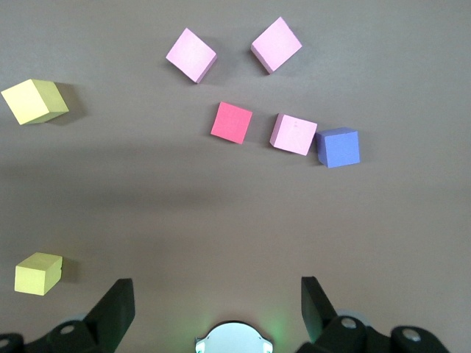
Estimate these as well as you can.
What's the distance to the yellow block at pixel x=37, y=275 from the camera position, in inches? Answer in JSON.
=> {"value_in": 22.9}
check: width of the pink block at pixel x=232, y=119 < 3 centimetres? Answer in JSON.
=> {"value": false}
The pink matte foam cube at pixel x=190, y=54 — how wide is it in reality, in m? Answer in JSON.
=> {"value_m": 0.067}
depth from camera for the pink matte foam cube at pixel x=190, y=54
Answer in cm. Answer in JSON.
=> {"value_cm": 47.3}
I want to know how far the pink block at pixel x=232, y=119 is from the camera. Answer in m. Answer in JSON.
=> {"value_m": 0.505}
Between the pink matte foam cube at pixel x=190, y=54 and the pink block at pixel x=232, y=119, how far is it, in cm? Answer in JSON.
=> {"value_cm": 12.8}
